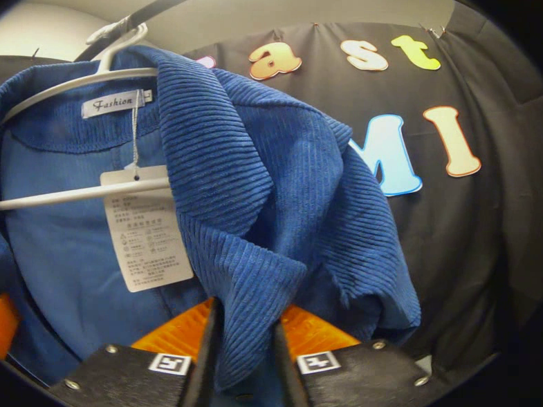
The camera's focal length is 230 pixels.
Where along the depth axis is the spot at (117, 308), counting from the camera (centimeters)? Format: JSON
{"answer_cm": 11.8}
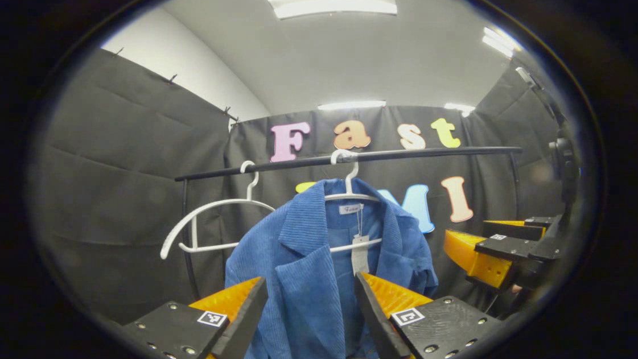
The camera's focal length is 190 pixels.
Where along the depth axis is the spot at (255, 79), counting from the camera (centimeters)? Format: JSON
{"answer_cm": 219.0}
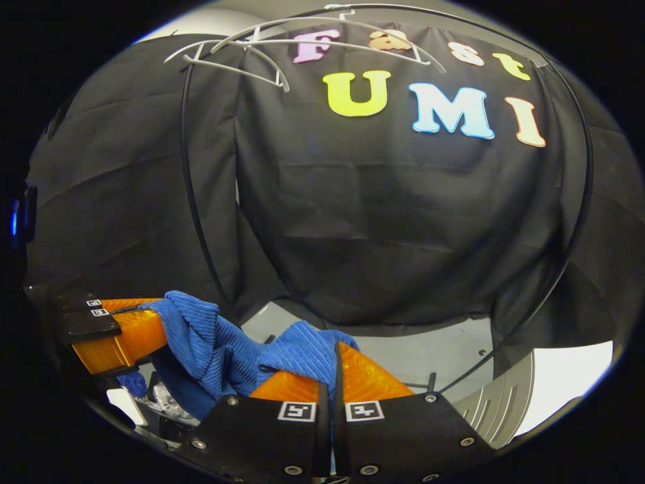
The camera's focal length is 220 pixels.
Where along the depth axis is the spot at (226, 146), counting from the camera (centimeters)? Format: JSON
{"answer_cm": 87.7}
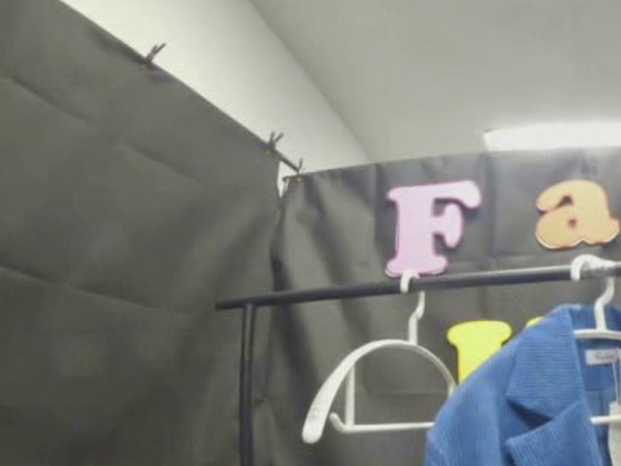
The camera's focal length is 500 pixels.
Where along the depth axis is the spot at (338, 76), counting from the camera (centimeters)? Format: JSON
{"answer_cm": 294.2}
